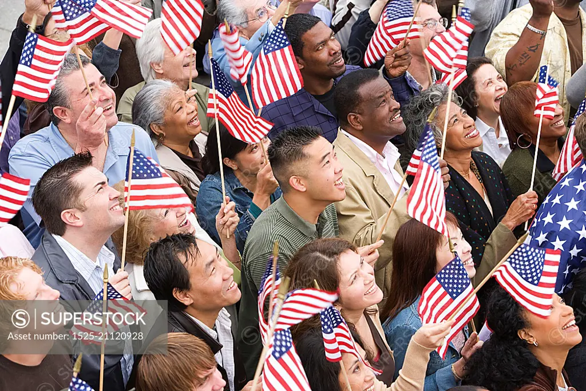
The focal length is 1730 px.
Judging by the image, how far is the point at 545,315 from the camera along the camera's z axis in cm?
753

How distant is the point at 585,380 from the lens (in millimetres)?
8414

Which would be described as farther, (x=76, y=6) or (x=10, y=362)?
(x=76, y=6)

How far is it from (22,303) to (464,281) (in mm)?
2025

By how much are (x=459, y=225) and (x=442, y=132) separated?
3.99ft

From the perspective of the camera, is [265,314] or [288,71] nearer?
[265,314]

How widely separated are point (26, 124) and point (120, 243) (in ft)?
6.60

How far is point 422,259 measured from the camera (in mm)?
8922

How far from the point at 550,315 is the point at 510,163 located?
12.5ft

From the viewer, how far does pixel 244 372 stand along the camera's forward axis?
8320 mm

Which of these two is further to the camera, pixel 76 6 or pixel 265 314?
pixel 76 6

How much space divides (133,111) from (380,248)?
2309 millimetres

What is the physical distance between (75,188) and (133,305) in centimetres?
81

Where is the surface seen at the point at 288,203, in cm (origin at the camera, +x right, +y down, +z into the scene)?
(-3, 4, 936)

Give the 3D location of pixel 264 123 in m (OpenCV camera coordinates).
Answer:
(-0.16, -0.41, 9.82)

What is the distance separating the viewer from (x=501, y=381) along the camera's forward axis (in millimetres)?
7965

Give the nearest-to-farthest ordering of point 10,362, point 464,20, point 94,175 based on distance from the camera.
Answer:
1. point 10,362
2. point 94,175
3. point 464,20

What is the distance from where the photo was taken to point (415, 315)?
28.5 feet

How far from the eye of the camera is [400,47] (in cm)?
1214

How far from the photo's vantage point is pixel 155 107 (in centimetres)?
1069

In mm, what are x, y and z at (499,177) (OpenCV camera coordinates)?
(1345, -116, 11297)

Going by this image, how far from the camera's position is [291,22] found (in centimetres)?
1211

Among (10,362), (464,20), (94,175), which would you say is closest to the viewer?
(10,362)
